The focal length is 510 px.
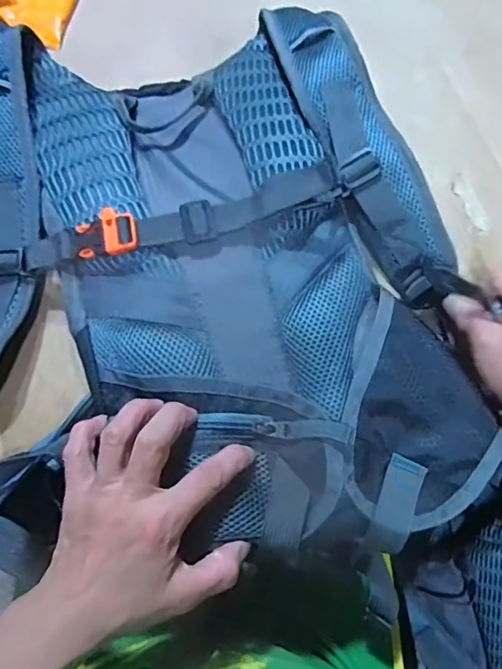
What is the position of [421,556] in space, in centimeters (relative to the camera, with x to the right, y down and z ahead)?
(23.4, 30.5, 65.2)

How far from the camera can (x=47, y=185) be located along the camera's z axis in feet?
1.346

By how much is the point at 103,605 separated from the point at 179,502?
64mm

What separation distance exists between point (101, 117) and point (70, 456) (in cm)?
27.6

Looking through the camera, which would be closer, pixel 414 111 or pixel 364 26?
pixel 414 111

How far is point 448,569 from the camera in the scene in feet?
2.122

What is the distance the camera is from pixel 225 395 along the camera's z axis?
332 mm

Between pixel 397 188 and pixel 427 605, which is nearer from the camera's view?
pixel 397 188

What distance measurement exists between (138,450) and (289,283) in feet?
0.510

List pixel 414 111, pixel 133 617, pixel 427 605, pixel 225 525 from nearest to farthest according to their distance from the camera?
pixel 133 617
pixel 225 525
pixel 414 111
pixel 427 605

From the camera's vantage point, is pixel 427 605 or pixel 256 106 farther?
pixel 427 605

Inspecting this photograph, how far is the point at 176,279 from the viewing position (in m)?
0.378

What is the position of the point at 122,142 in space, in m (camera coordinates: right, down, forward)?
(-0.099, -0.151, 0.429)

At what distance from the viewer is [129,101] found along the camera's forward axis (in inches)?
17.76

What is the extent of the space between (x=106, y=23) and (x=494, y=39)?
0.387 metres

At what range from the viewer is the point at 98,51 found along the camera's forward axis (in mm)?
529

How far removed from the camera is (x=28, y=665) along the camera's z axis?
0.897 feet

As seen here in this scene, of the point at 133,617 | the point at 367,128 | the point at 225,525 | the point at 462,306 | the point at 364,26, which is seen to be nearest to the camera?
the point at 133,617

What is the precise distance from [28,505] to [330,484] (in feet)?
0.658

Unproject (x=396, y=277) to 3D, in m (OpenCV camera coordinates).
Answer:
(0.113, -0.043, 0.381)

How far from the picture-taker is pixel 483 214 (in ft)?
1.379

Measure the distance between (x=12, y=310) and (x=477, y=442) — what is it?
34.0 centimetres

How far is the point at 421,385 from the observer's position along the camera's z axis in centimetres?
33.4
